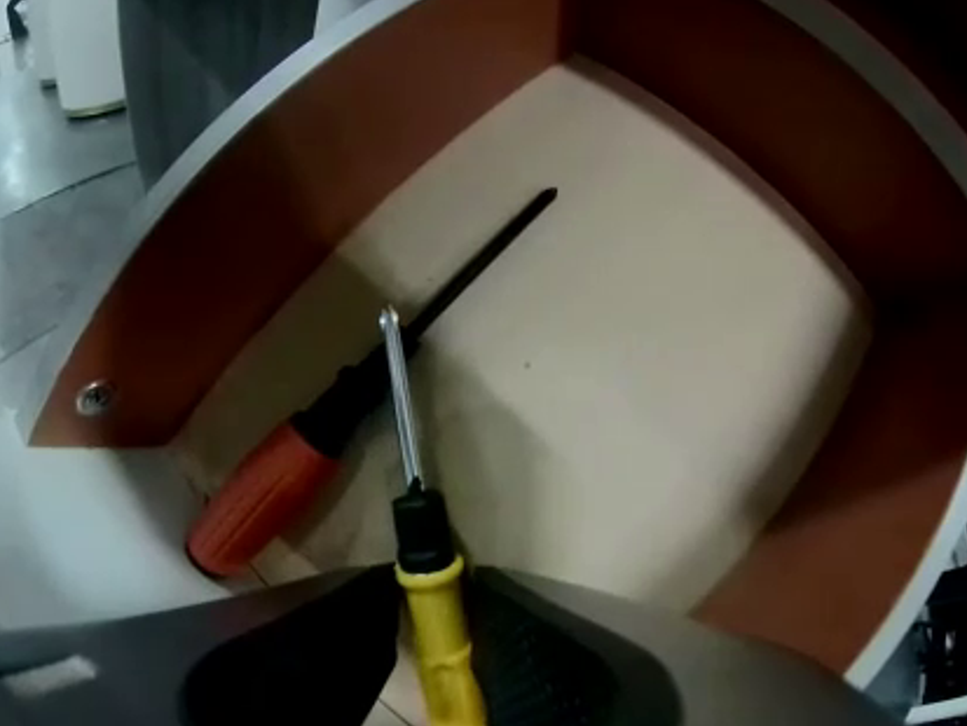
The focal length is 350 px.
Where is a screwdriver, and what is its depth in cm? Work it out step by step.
Position in the image: (431, 567)
Endpoints: (398, 554), (453, 545)
Span in pixels = √((453 - 398)² + (554 - 545)²) = 56 px
Real span ≈ 1.7 cm
Distance from the camera = focal length · real span / span in pixels = 350 · 1.7 / 56 = 10.6 cm
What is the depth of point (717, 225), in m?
0.102
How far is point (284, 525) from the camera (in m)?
0.103
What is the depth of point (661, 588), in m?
0.095
